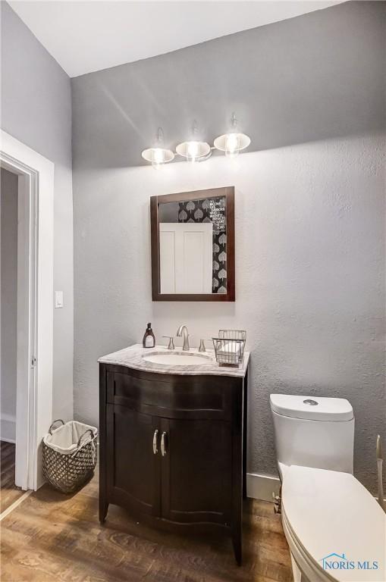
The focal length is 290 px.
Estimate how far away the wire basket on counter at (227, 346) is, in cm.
140.7
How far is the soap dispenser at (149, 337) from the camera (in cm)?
182.3
